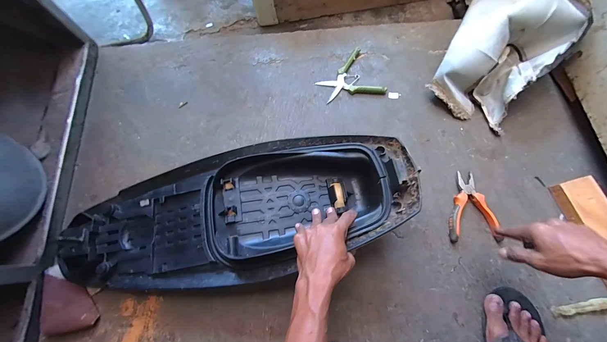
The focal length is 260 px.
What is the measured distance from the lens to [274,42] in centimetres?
73.7

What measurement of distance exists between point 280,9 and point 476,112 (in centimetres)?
69.1

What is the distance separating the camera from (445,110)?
2.110 ft

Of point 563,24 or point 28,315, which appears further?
point 563,24

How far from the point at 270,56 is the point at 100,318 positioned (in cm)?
72.9

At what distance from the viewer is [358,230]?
1.491 feet

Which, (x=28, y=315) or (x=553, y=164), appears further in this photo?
(x=553, y=164)

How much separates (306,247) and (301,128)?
342 millimetres

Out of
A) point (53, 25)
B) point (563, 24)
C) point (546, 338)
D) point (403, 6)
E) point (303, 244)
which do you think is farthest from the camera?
point (403, 6)

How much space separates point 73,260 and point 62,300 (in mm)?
89

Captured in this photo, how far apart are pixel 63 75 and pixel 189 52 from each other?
33.5cm

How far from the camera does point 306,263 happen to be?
391 mm

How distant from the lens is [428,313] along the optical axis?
51.7 centimetres

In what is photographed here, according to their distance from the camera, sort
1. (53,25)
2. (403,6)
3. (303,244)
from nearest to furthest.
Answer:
(303,244) < (53,25) < (403,6)

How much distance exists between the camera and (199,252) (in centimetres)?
51.2

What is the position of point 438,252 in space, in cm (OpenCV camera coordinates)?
(29.0, 17.4, 55.2)

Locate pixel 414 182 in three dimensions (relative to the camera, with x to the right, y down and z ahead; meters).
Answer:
(0.195, 0.020, 0.450)

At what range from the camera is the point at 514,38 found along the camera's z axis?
60.9 cm

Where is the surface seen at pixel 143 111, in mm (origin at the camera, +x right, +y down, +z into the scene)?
(-429, -160, 691)

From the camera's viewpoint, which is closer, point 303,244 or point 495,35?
point 303,244

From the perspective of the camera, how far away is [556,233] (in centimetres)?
37.2

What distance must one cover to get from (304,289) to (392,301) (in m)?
0.27

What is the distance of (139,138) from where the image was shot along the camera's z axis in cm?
66.3
